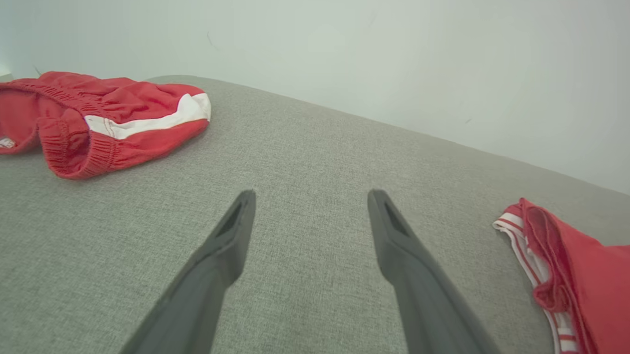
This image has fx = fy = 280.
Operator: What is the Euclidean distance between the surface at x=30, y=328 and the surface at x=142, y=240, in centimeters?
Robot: 7.4 cm
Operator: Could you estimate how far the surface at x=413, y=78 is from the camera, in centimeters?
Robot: 58.2 cm
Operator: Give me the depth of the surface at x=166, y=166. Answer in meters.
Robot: 0.246 m
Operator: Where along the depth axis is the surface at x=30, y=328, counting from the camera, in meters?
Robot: 0.137 m
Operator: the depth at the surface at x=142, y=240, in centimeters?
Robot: 18.8 cm
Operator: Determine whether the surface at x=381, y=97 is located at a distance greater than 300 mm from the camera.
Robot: yes
